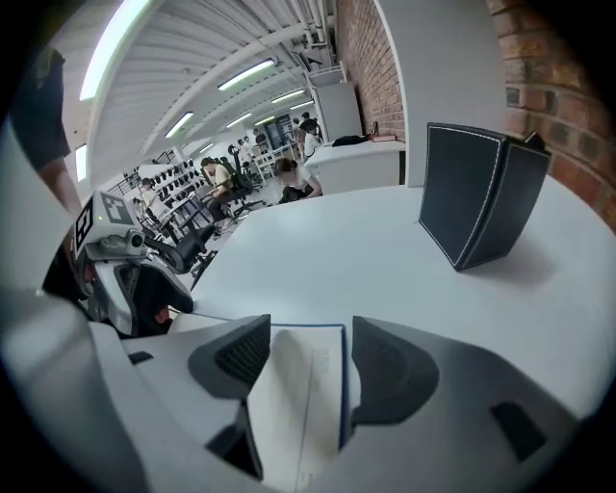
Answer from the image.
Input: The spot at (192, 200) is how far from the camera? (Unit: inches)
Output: I'd say 96.4 in.
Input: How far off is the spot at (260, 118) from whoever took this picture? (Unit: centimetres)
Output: Estimated at 345.1 cm.
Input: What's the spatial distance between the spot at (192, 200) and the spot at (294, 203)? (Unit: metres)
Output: It's about 3.326 m.
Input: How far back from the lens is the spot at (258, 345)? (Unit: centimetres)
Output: 7.5 cm.
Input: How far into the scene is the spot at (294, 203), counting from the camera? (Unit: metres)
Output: It's 0.311 m away.
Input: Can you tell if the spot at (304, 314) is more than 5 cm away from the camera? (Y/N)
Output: Y
